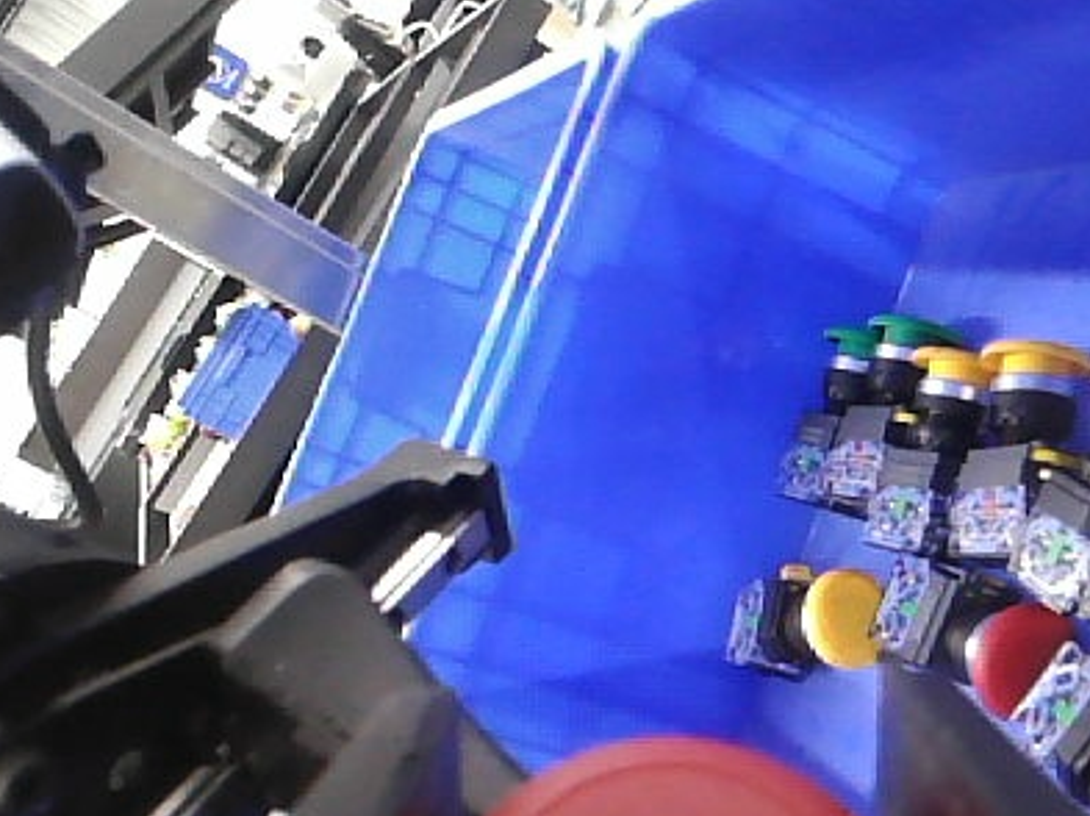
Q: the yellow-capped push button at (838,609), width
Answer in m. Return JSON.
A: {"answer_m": 0.027}
